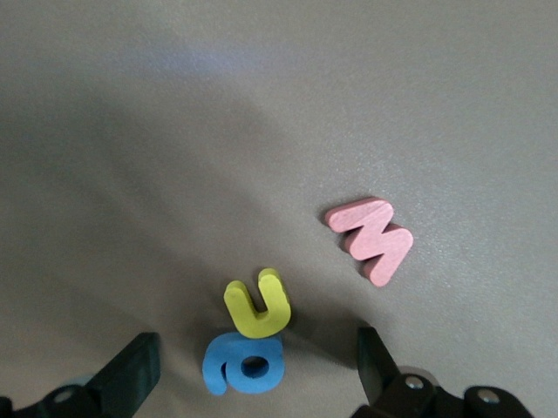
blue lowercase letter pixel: (246, 365)
